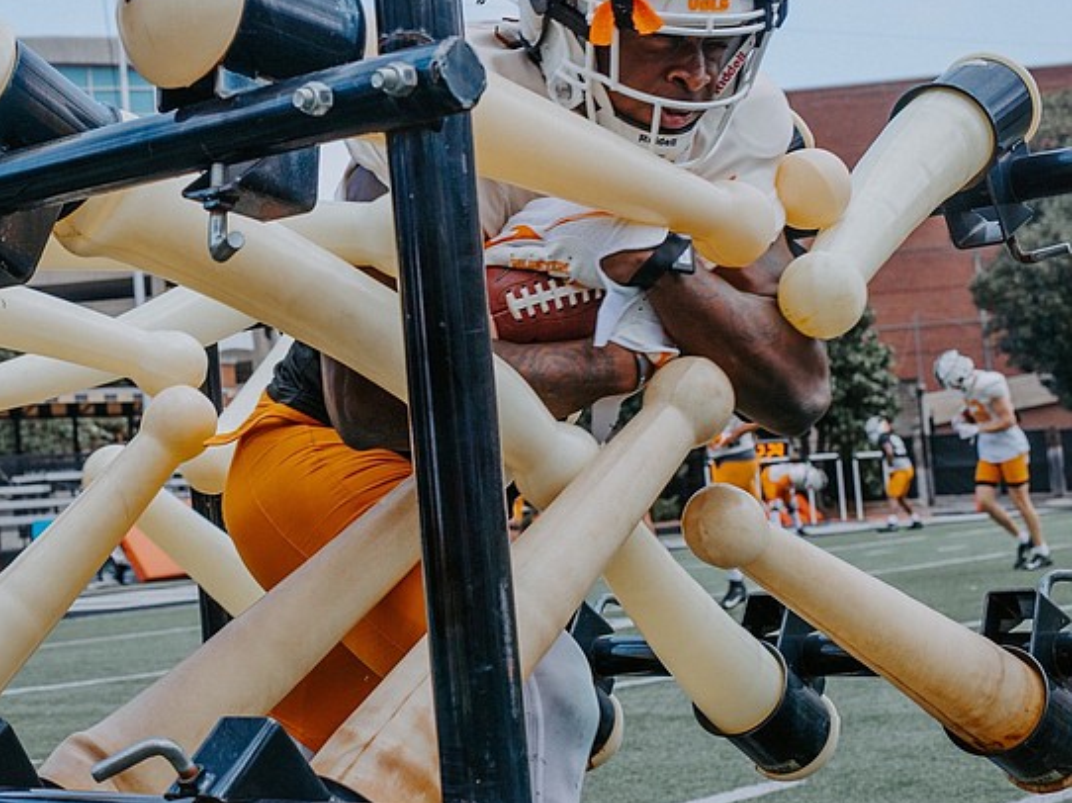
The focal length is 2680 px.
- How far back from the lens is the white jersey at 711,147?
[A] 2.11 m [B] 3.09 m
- [B]
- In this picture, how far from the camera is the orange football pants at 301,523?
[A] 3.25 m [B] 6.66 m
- [A]
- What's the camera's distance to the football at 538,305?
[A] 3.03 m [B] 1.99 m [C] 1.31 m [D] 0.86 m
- [A]
